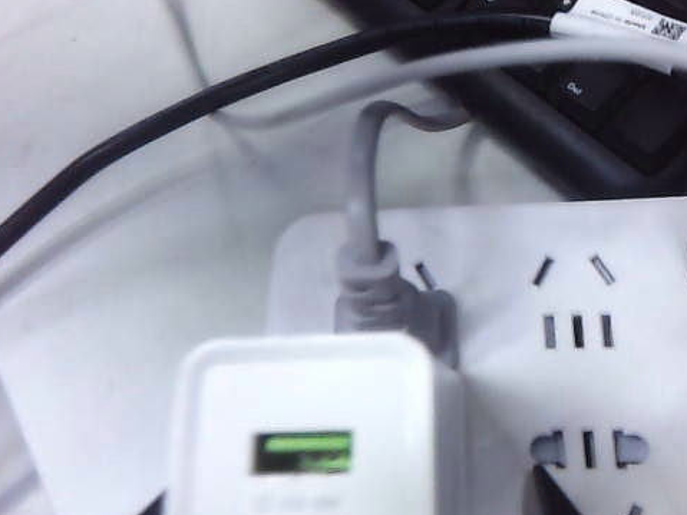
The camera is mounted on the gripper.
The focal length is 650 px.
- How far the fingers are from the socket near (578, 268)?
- 0.078 m.
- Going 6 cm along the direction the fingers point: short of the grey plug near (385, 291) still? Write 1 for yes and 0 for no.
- 0
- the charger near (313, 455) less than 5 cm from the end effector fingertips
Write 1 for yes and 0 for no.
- 1
